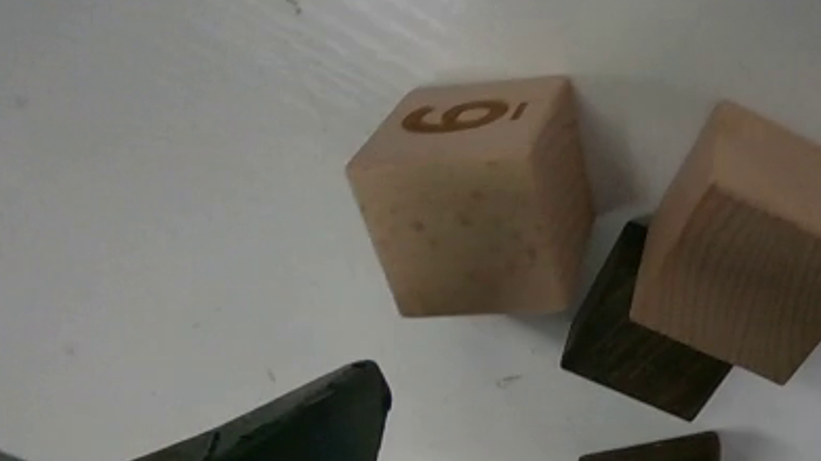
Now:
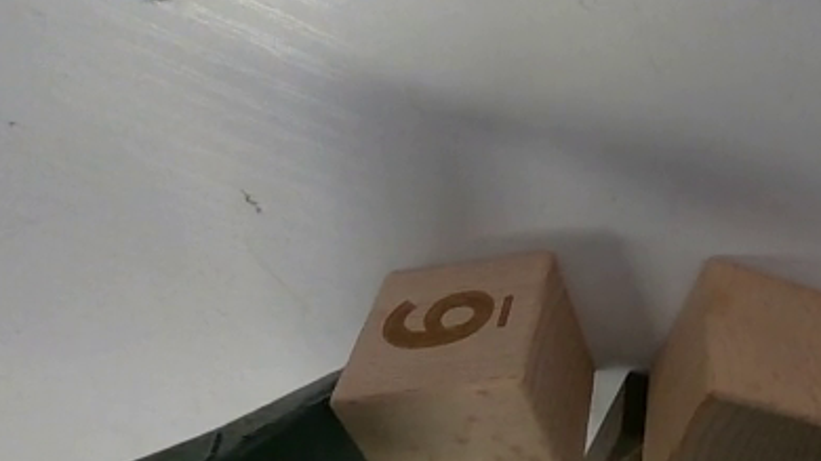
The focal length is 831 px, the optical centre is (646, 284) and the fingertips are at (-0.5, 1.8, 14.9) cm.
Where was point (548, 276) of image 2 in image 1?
[562, 93]
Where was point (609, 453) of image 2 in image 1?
[602, 288]
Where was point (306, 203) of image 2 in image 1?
[342, 6]
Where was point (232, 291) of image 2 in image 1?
[260, 99]
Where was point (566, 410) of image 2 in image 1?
[565, 220]
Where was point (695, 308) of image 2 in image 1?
[704, 138]
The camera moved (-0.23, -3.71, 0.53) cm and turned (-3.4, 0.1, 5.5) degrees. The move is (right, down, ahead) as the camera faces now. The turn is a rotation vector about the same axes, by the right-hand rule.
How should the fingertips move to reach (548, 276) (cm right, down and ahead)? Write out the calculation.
In image 1: (562, 93)
Lens distortion: small
With the camera's turn undone = (562, 93) rotated by (3.4, -0.1, -5.5) degrees = (539, 50)
Parallax in y = 50 - 276 = -226 px
Pixels from centre = 50 - 284 = -234 px
Depth = (focal length · move down - pixels from centre · move ahead) / parallax = (831 · (-3.71) - (-234) · 0.53) / (-226) = (-3083.01 - (-124.02)) / (-226) = -2958.99 / (-226) = 13.1 cm
Right of the camera = (x - centre x) · depth / focal length = (548 - 646) · 13.1 / 831 = -1.5 cm
Down from the camera = (y - centre y) · depth / focal length = (276 - 284) · 13.1 / 831 = -0.1 cm
From the fingertips = (right, down, depth) - fingertips = (-1.5, -0.1, 13.1) - (-0.5, 1.8, 14.9) = (-1.0, -1.9, -1.8) cm
Between the fingers? no
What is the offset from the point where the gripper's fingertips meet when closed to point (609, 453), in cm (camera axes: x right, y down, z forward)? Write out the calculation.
In image 1: (602, 288)
Lens distortion: small
With the camera's turn undone = (602, 288) rotated by (3.4, -0.1, -5.5) degrees = (599, 243)
Parallax in y = 243 - 453 = -210 px
Pixels from centre = 243 - 284 = -41 px
Depth = (focal length · move down - pixels from centre · move ahead) / parallax = (831 · (-3.71) - (-41) · 0.53) / (-210) = (-3083.01 - (-21.73)) / (-210) = -3061.28 / (-210) = 14.6 cm
Right of the camera = (x - centre x) · depth / focal length = (609 - 646) · 14.6 / 831 = -0.7 cm
Down from the camera = (y - centre y) · depth / focal length = (453 - 284) · 14.6 / 831 = 3.0 cm
From the fingertips = (right, down, depth) - fingertips = (-0.7, 3.0, 14.6) - (-0.5, 1.8, 14.9) = (-0.2, 1.2, -0.3) cm
Between the fingers? yes
